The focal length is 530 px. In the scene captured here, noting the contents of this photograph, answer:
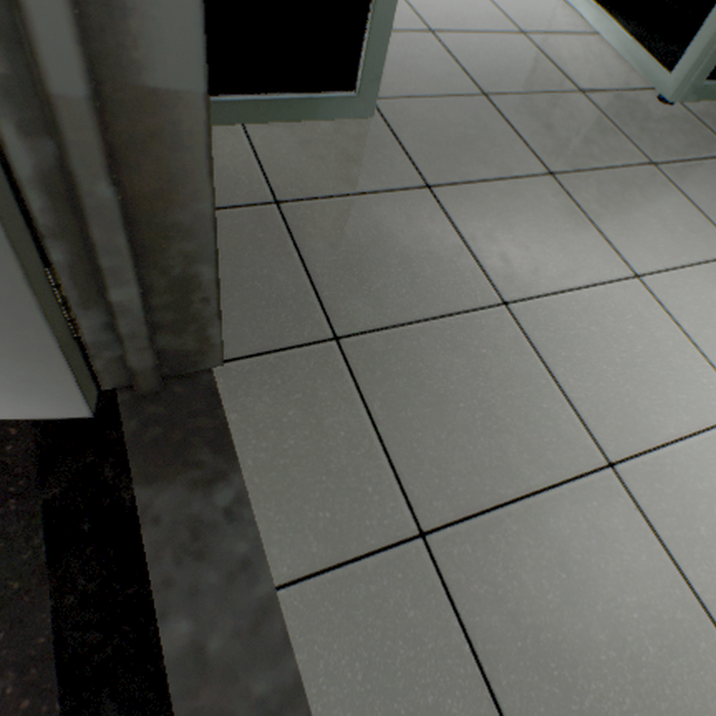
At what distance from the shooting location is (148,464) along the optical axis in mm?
1036

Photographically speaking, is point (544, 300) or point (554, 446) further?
point (544, 300)

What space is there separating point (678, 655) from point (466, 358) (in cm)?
74

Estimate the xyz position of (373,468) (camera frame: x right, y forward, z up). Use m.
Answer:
(0.03, 1.11, -0.23)

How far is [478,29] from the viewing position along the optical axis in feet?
8.08

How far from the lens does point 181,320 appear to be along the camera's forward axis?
3.35 ft

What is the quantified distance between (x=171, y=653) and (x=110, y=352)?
1.79 ft

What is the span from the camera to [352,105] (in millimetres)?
1806

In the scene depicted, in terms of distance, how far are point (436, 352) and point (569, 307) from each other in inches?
18.1

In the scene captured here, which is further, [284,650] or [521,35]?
[521,35]

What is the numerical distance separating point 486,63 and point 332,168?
1097 millimetres

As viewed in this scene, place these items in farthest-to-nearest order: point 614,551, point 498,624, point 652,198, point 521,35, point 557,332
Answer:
1. point 521,35
2. point 652,198
3. point 557,332
4. point 614,551
5. point 498,624

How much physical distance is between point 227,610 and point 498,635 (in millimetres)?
490

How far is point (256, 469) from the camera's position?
1.07 m

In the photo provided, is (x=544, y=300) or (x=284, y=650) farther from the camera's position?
(x=544, y=300)

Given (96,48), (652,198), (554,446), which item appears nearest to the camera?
(96,48)

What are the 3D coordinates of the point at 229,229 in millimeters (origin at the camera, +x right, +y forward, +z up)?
(-345, 1440, 345)

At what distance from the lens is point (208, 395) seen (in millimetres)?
1143

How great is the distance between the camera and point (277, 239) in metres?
1.45

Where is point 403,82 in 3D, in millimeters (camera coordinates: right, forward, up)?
(178, 2060, 1065)

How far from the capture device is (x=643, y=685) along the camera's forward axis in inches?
37.7

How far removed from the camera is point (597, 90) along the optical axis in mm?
2324

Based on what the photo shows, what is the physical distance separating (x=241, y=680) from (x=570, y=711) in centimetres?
57
